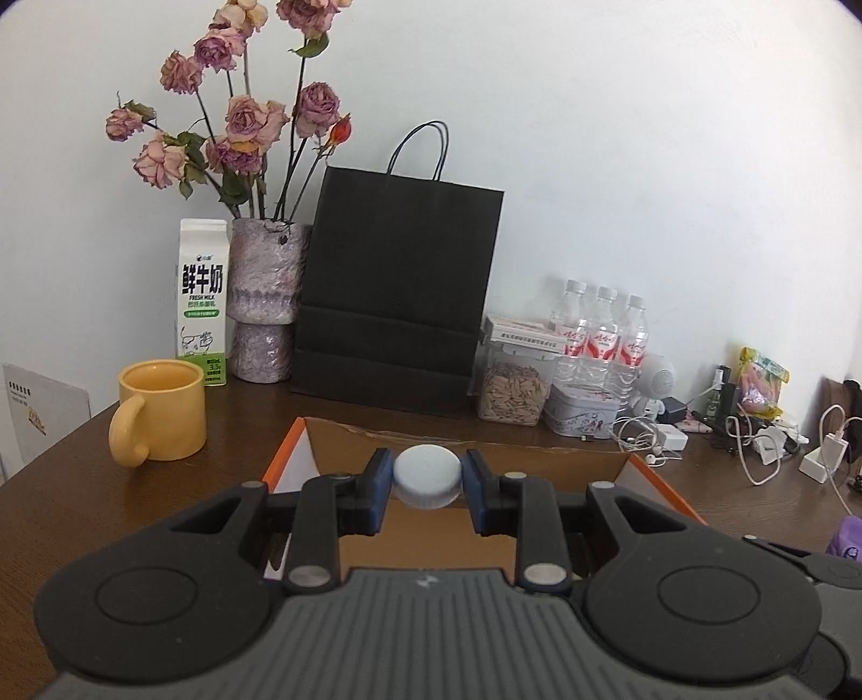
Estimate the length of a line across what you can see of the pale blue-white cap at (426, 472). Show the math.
Physical size ≈ 2.4 cm
Edges: (426, 443), (428, 510)
Size in the image = sqrt((428 - 426)^2 + (510 - 443)^2) = 67 px
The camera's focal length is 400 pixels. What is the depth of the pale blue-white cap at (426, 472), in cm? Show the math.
Depth = focal length * physical size / size in the image = 400 * 2.4 / 67 = 14.3 cm
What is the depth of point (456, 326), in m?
0.539
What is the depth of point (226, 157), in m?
0.390
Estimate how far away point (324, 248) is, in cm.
51.4
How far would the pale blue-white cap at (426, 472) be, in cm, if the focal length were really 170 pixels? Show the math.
Depth = focal length * physical size / size in the image = 170 * 2.4 / 67 = 6.1 cm
